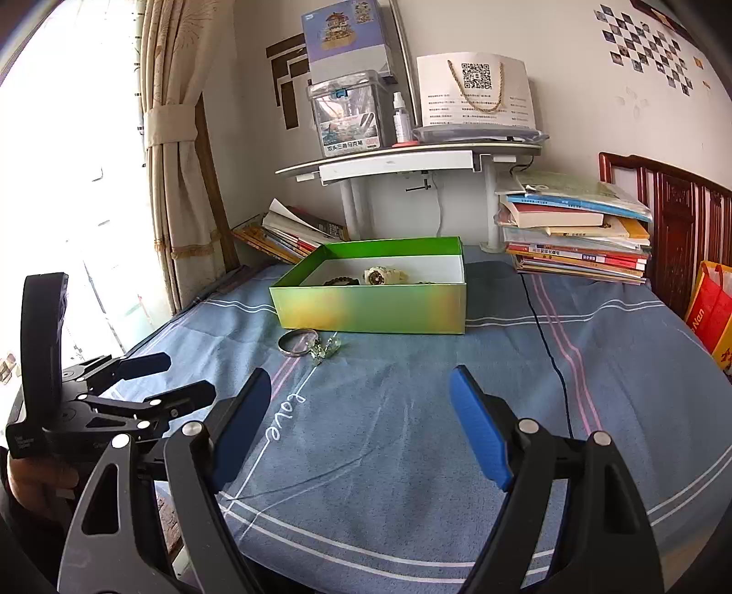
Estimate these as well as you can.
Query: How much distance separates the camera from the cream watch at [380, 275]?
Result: 48.5 cm
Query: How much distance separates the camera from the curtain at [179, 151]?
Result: 45.5 cm
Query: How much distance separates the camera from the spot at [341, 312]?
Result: 38.2 cm
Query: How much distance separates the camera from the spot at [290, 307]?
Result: 40.4 cm
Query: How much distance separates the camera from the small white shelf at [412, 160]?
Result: 37.8 cm
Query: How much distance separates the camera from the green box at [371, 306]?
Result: 36.4 cm
